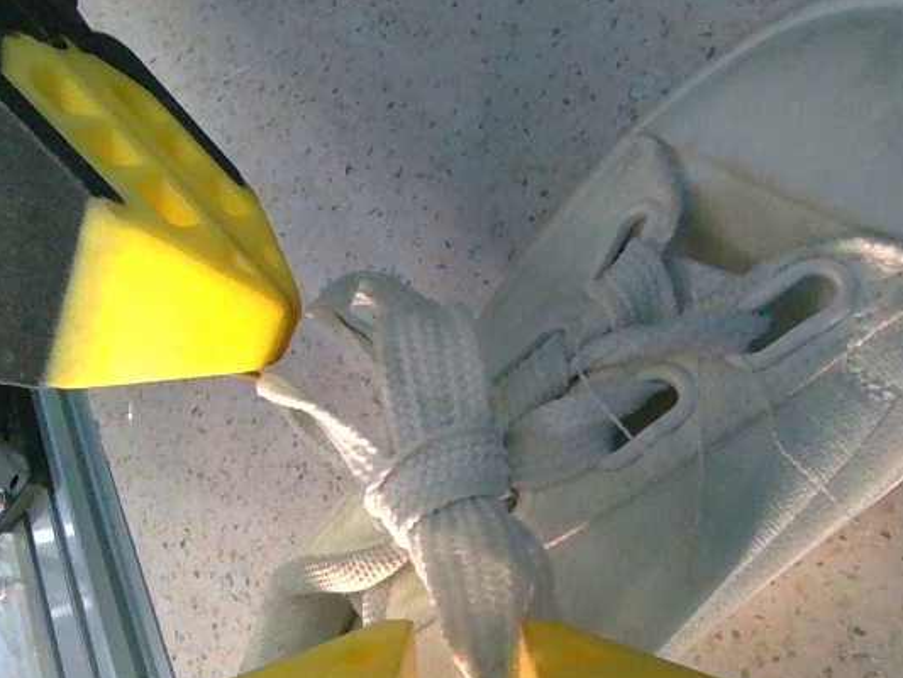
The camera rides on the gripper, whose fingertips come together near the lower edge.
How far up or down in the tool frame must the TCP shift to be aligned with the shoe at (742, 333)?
For the arm to point straight at the shoe at (742, 333), its up/down shift in the gripper frame is 3.3 cm up.

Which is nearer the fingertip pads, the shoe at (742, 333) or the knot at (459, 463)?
Weighing the shoe at (742, 333) against the knot at (459, 463), the one closer to the hand is the knot.

